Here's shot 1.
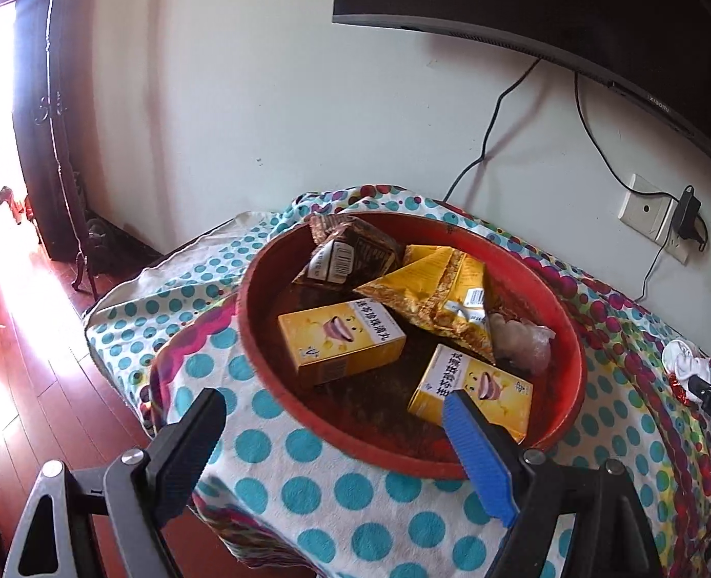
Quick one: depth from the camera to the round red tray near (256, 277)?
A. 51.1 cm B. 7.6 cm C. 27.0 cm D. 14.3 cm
C
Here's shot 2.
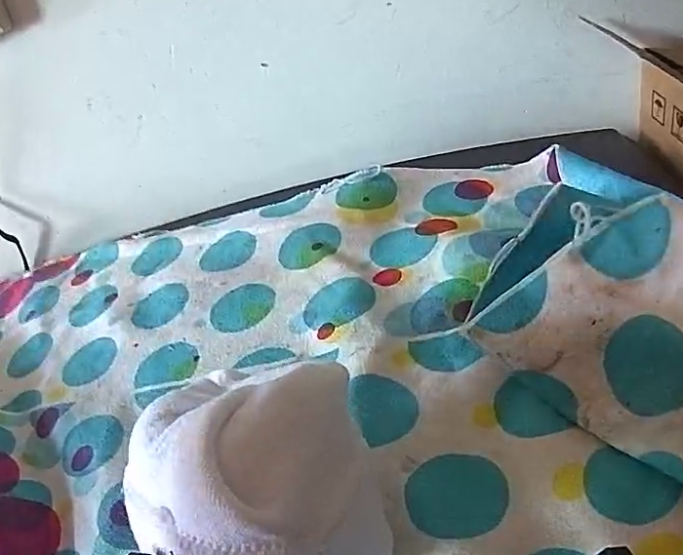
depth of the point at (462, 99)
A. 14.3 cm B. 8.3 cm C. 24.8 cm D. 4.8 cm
C
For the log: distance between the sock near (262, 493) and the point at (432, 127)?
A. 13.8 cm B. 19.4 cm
B
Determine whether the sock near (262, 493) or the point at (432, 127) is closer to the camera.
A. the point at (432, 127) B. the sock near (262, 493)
B
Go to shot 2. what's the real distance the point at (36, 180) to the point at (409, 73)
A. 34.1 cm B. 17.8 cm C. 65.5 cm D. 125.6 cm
B
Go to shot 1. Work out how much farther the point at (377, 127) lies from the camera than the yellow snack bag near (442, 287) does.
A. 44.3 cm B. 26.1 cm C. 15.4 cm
B
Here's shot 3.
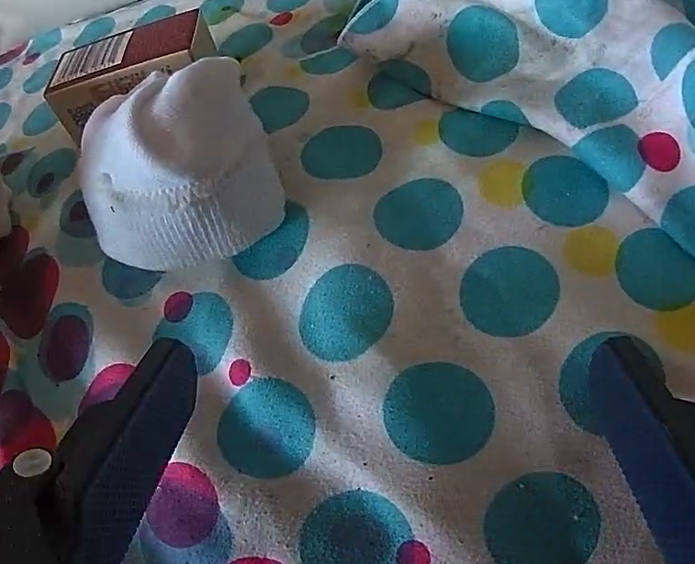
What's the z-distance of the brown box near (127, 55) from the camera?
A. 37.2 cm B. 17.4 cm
B
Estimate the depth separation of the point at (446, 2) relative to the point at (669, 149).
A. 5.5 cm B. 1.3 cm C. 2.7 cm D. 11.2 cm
C
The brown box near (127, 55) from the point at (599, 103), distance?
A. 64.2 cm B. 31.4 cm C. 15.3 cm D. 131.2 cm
C
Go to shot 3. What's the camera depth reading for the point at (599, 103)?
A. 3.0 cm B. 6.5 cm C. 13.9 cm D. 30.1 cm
C
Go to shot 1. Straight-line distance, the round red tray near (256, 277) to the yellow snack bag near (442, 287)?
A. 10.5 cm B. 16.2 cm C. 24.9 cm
B
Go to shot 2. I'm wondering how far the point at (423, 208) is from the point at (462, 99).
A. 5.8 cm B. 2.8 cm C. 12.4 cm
A
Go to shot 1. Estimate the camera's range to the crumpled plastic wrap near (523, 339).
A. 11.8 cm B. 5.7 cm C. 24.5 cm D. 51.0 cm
C
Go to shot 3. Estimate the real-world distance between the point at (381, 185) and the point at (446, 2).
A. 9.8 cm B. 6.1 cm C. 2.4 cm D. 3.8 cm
B
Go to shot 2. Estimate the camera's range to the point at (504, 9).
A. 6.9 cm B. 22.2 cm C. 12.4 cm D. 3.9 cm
B
